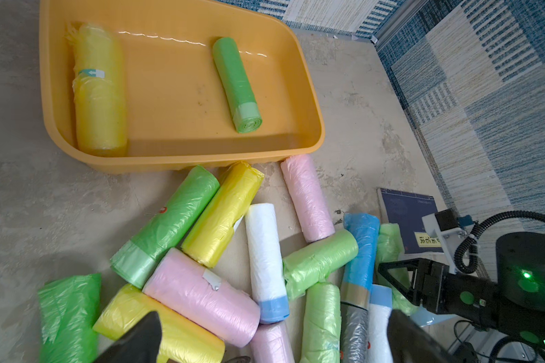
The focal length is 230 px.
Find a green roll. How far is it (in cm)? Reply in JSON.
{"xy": [237, 85], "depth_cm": 36.0}
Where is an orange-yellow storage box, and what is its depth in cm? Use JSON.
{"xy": [178, 163], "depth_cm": 26.4}
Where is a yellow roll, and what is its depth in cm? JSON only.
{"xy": [98, 91], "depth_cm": 26.5}
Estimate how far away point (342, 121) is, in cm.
51.2
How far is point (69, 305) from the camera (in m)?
0.208
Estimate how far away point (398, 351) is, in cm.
8.7
